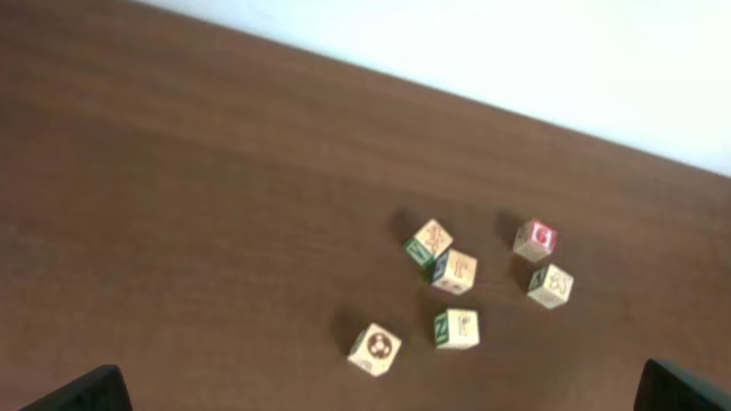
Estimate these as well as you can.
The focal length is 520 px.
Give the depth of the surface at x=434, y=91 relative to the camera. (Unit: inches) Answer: Looks like 24.7 in.
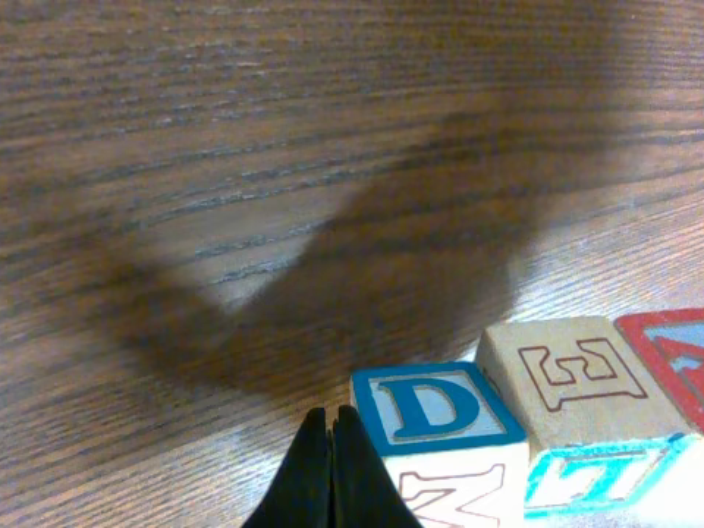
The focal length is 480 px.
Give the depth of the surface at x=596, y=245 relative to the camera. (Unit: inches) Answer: Looks like 6.0 in.
